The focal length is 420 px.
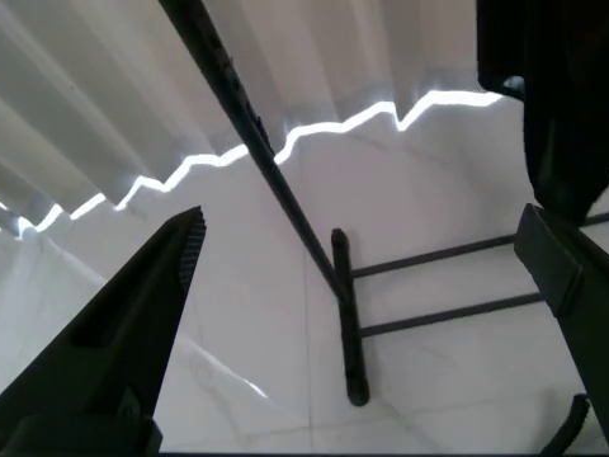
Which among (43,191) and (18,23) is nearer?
(18,23)

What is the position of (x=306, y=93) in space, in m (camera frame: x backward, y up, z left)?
(-1.058, 0.347, -0.005)

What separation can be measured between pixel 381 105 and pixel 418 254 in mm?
427

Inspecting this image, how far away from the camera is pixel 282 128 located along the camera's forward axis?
112.3 cm

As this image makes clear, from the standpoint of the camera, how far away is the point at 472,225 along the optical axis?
90.4 centimetres

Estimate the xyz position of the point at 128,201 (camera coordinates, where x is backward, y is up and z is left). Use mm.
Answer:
(-1260, 82, 526)

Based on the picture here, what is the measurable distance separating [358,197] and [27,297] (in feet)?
3.128

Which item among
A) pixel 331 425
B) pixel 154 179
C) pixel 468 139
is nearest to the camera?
pixel 331 425

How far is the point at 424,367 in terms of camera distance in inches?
29.89

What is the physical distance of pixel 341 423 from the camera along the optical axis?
74.4 centimetres

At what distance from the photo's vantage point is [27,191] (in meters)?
1.255

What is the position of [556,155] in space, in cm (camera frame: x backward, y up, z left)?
(-43.8, 8.1, -27.9)

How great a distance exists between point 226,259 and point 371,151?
473mm

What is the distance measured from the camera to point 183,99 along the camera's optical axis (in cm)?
104.0

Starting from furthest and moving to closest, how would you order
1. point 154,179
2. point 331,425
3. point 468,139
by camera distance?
point 154,179 → point 468,139 → point 331,425

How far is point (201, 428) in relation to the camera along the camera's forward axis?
815mm

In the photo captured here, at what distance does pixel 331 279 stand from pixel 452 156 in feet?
1.599

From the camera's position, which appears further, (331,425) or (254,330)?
(254,330)

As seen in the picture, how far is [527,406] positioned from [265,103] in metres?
0.877

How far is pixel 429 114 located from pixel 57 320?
1115 millimetres

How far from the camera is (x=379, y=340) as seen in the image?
2.670 ft

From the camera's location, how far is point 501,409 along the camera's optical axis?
0.682 metres
